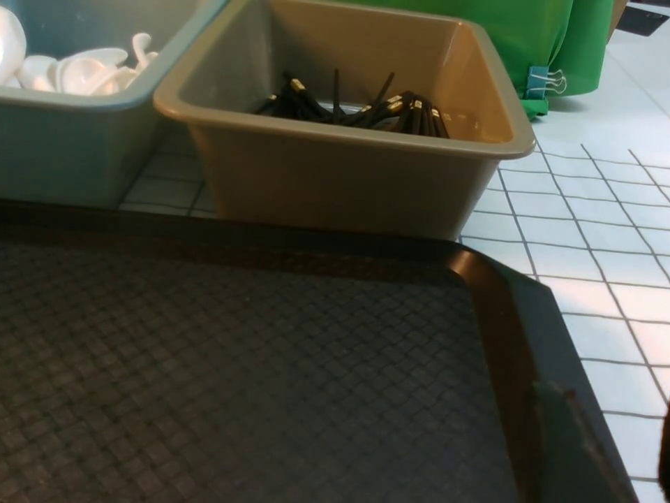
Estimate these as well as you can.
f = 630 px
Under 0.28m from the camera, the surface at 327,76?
No.
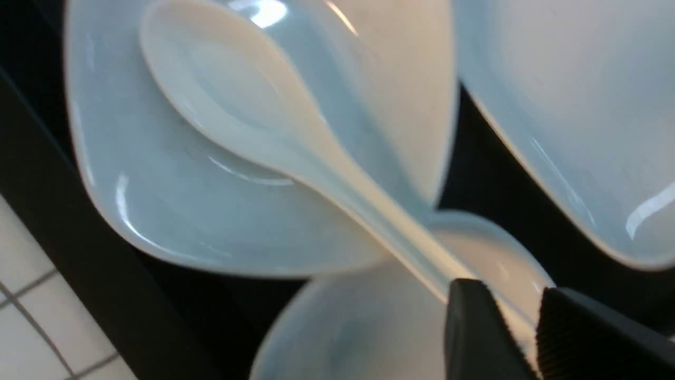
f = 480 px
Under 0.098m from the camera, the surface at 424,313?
No.
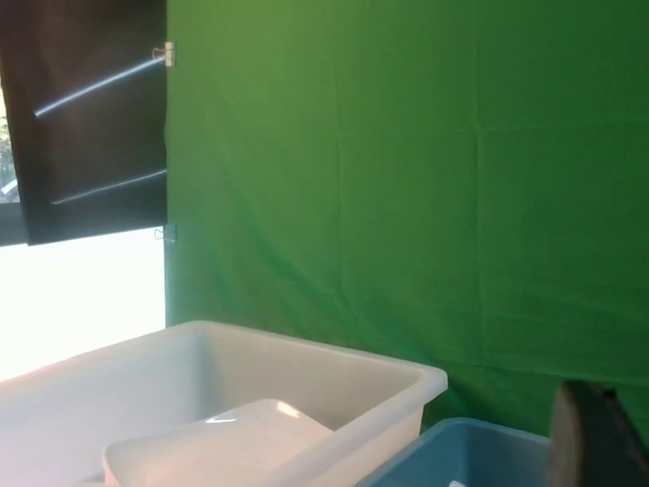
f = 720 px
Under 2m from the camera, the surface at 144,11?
Yes.
